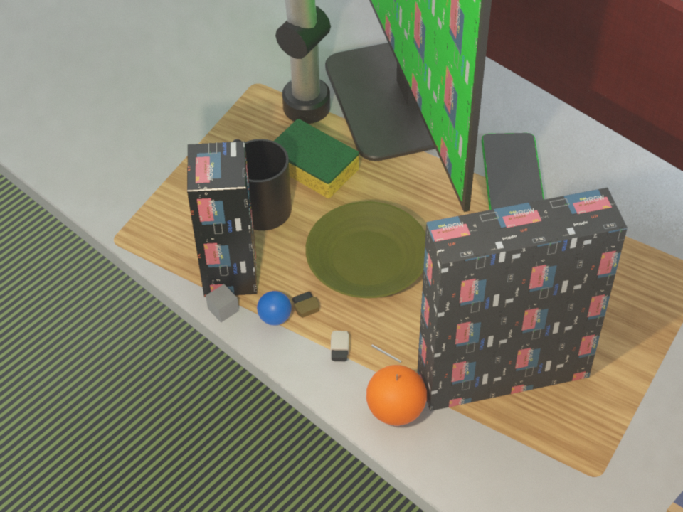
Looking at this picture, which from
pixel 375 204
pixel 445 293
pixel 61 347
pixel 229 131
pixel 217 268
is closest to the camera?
pixel 445 293

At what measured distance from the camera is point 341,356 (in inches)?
61.31

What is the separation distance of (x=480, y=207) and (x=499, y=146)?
0.108 metres

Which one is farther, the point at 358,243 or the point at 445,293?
the point at 358,243

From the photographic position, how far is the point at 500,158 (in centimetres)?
176.0

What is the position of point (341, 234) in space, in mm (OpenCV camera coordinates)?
(0, -28, 1683)

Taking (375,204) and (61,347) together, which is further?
(61,347)

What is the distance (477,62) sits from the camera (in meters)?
1.420

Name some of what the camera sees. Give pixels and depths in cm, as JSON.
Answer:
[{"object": "plug", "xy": [306, 304], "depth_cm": 160.7}]

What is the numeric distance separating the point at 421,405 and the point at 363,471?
0.712 meters

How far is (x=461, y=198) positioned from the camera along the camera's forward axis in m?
1.613

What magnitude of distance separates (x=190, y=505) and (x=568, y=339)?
0.891 m

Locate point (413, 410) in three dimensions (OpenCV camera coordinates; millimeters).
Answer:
(82, 177, 1471)

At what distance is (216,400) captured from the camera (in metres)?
2.253

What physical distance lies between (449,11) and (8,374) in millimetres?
1190

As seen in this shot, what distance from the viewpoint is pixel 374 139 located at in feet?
5.850

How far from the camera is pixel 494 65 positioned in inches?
74.30

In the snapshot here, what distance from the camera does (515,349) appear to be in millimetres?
1458
